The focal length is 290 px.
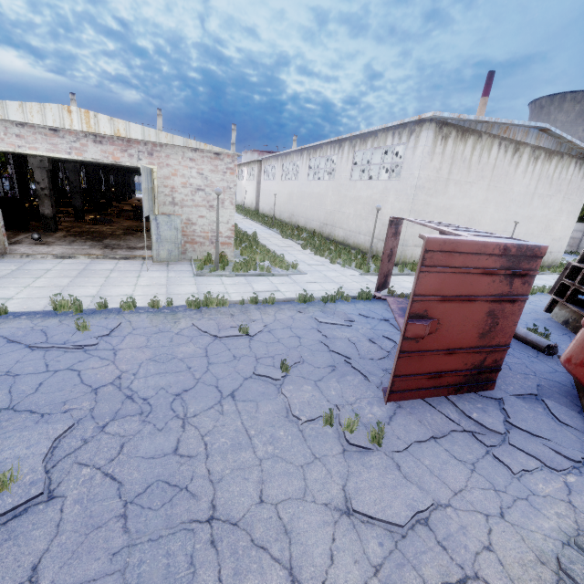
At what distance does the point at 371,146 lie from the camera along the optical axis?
1967 centimetres

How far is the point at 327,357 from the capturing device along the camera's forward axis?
6.89 meters

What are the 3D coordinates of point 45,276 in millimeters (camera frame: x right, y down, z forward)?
(-8473, -517, 10023)

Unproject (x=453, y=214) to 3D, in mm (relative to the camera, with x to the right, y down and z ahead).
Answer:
(9876, -4728, 17906)

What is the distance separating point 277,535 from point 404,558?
137 centimetres

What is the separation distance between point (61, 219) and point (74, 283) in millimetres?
15578

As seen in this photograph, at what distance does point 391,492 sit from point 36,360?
6.62 m

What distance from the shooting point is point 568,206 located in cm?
2164

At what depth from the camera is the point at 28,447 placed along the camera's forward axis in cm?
385

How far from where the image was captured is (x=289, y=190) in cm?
3359

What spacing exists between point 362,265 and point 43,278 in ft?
44.2

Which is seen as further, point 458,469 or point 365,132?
point 365,132

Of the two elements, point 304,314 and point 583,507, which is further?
point 304,314

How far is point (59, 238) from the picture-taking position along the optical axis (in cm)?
1530

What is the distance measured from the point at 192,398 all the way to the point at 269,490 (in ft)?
7.05

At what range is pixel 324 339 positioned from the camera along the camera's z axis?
764 cm

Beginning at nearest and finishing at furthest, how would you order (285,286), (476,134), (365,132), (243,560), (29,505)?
1. (243,560)
2. (29,505)
3. (285,286)
4. (476,134)
5. (365,132)

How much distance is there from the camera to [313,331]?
8117mm

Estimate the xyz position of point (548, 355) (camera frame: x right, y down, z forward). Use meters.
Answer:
(7.06, 1.74, 8.03)

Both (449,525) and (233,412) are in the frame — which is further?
(233,412)

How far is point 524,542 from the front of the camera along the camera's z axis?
340 cm

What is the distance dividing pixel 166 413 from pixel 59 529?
1.79 meters

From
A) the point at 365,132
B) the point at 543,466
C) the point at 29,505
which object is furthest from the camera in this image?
the point at 365,132
